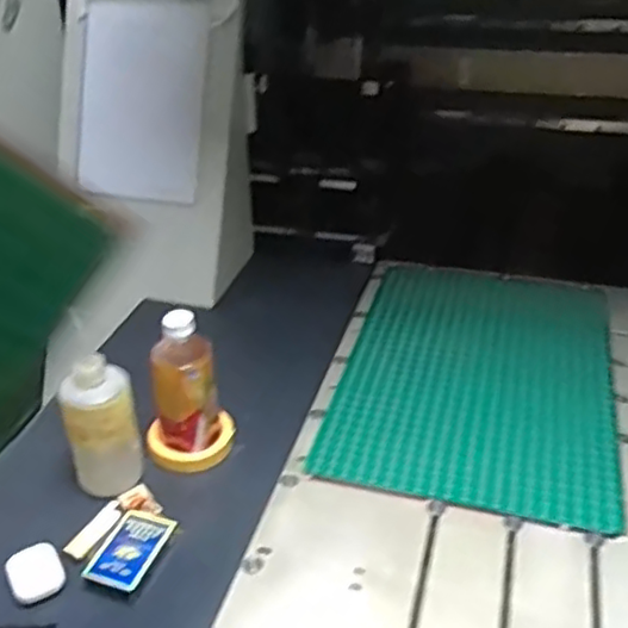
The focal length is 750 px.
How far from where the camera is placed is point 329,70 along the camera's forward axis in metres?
1.342

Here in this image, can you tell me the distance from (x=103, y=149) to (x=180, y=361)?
555mm

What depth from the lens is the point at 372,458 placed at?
2.835ft

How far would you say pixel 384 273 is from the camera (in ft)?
4.038

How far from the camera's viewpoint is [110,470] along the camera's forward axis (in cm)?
85.5

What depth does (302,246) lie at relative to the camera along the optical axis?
1370 mm

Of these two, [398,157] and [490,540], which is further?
[398,157]

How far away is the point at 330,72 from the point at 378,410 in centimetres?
68.7

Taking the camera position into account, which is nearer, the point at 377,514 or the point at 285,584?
the point at 285,584

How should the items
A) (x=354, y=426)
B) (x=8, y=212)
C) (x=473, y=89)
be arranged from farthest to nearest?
(x=473, y=89), (x=354, y=426), (x=8, y=212)

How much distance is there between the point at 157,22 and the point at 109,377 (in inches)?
25.47

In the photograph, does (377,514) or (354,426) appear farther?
(354,426)

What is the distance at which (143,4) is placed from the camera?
115.9cm

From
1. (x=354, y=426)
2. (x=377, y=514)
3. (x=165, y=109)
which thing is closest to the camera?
(x=377, y=514)

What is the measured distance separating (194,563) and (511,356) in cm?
52.1

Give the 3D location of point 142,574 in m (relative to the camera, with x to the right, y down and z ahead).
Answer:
(-0.171, 0.259, 0.732)

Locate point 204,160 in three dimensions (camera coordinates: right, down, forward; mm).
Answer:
(-169, -235, 1149)

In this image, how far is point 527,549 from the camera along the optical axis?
756 mm

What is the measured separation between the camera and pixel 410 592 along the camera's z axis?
2.338 ft

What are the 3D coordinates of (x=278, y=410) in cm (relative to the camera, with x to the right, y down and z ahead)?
(-4.6, 12.2, 94.1)

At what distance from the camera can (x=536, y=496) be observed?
0.815 metres

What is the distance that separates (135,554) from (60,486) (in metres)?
0.146

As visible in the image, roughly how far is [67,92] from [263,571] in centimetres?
82.6
